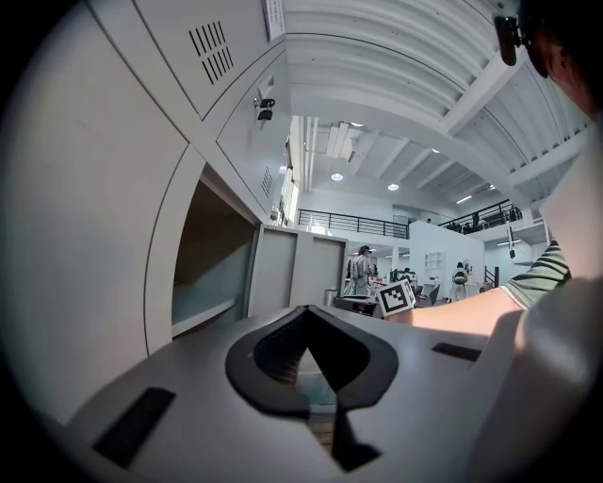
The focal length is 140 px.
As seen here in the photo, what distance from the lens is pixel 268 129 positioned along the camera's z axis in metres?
0.286

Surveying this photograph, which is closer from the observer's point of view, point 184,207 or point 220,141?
point 184,207

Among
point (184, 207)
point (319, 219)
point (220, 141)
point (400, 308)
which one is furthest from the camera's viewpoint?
point (319, 219)

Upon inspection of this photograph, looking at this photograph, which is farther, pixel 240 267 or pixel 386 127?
pixel 386 127

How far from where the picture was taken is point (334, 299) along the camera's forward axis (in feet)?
1.275

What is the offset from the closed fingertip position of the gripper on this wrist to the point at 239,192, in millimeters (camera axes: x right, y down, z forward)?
(-110, -130, 109)

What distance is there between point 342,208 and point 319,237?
212.92 inches

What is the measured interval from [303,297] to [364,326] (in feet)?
1.060

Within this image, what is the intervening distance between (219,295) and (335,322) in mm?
398

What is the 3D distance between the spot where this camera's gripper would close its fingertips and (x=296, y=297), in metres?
0.278

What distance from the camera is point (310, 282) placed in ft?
1.292

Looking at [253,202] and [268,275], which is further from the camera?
[268,275]

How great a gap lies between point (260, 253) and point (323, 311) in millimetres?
304

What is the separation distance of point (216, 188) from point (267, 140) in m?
0.204

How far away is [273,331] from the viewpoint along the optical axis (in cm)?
7.0

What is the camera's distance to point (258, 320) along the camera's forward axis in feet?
0.264

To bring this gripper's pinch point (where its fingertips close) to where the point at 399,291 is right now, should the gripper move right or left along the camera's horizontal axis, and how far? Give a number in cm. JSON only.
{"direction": "right", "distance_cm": 21.5}

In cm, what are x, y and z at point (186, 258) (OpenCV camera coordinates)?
(-37.1, 6.3, 38.4)

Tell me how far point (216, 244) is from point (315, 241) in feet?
0.981

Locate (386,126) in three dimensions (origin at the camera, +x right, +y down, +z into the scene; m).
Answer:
(0.825, -1.089, 1.043)

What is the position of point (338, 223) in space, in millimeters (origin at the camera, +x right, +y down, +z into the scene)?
(1452, -635, 5417)

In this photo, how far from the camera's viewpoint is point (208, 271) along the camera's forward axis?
38.3 cm

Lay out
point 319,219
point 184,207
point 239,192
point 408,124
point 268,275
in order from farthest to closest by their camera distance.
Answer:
point 319,219
point 408,124
point 268,275
point 239,192
point 184,207

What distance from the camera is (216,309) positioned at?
262 millimetres

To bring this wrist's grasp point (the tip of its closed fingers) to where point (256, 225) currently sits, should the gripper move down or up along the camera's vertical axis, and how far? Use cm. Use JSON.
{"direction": "up", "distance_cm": 8.9}

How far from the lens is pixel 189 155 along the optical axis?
10.3 centimetres

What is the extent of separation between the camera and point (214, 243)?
1.297ft
